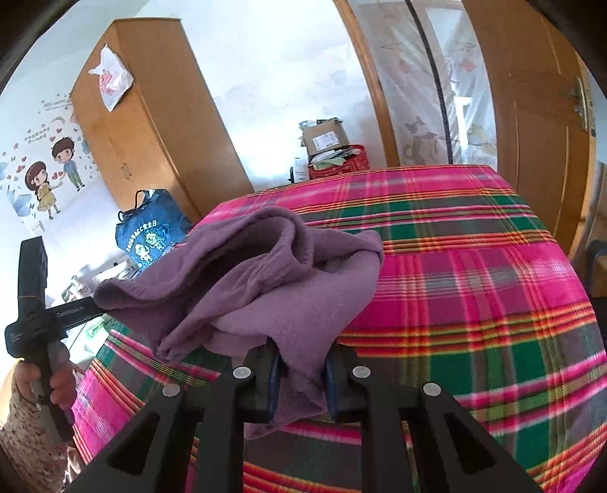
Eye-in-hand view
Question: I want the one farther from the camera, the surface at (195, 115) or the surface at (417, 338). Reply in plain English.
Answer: Probably the surface at (195, 115).

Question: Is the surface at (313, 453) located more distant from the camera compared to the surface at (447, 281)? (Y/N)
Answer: N

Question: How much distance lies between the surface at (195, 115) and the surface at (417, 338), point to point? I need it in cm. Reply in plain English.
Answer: roughly 147.8 cm

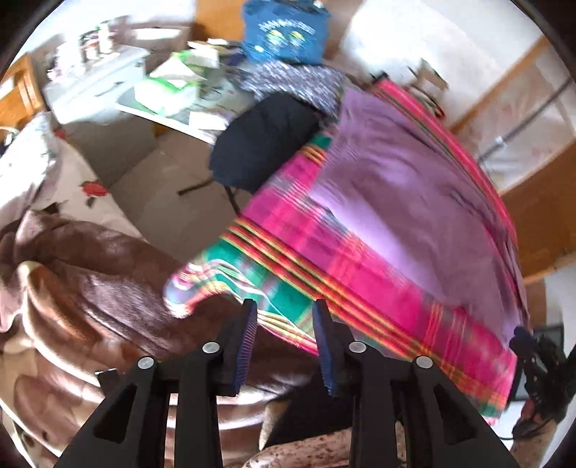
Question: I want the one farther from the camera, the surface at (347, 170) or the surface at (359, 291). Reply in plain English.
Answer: Probably the surface at (347, 170).

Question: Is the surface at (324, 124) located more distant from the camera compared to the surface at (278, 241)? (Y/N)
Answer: Y

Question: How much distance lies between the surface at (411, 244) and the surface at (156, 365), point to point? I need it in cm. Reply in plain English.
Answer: roughly 27.2 cm

